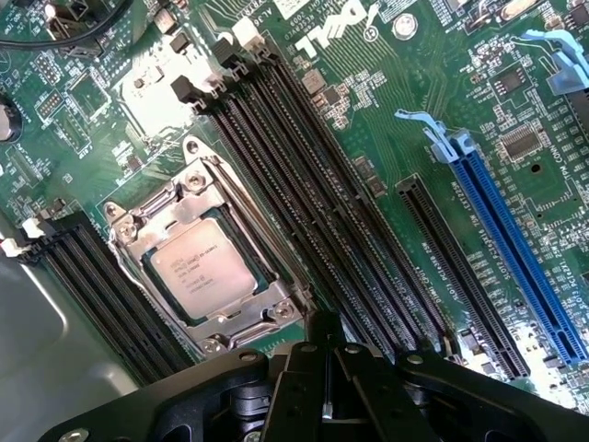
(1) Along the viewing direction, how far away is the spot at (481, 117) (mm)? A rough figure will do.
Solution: 126 mm.
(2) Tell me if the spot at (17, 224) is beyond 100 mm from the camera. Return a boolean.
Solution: True
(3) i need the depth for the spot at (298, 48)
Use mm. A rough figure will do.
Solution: 134 mm.
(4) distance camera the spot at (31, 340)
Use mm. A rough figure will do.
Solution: 181 mm.
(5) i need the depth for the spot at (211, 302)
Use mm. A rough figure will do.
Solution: 170 mm.
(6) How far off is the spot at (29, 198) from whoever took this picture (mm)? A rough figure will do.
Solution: 188 mm.
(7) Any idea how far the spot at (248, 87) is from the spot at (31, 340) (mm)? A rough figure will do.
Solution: 165 mm.
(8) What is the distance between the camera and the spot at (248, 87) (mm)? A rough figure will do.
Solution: 139 mm.
